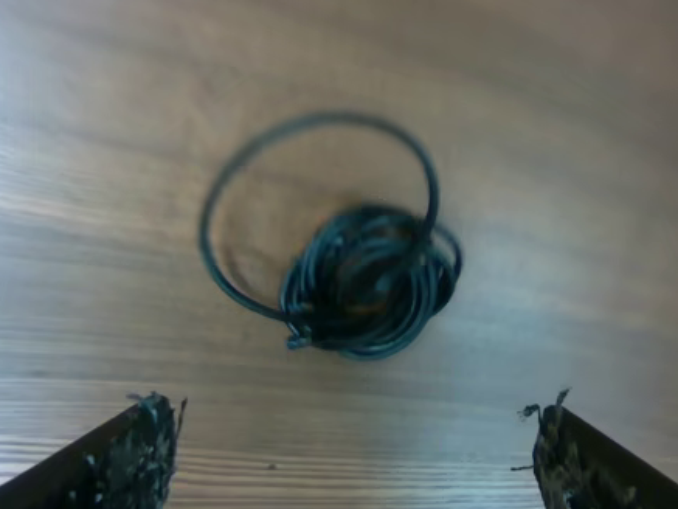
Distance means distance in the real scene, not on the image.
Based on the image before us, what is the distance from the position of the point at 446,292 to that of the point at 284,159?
5.58 inches

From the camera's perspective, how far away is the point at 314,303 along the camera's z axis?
1.031ft

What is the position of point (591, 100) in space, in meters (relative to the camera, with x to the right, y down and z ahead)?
(0.201, -0.123, 0.387)

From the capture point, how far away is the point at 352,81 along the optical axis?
32.3 centimetres

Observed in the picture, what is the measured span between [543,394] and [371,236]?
0.22 m

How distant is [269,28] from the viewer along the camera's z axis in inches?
11.90

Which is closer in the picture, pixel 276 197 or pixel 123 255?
pixel 123 255

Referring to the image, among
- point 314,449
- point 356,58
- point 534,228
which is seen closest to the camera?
point 356,58

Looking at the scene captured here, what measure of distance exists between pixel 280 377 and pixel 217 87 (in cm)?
18.5

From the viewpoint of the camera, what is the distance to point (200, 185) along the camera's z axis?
301 mm

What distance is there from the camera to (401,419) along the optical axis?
0.37m

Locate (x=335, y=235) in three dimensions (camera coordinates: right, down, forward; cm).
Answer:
(-0.2, -1.2, 31.0)

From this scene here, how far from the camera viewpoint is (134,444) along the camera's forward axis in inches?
3.29

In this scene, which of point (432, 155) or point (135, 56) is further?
point (432, 155)

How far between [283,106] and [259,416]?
19.8cm

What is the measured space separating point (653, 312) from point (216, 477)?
1.279ft

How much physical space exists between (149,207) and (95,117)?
0.183 feet

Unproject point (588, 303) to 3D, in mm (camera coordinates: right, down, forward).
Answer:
(209, 41, 412)

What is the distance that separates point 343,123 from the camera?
1.064 feet

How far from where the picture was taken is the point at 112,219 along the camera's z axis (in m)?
0.29

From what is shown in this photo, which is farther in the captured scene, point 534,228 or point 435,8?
point 534,228

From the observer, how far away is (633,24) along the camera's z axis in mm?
391

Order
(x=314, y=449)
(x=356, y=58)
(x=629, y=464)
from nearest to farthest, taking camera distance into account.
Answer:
(x=629, y=464) < (x=356, y=58) < (x=314, y=449)
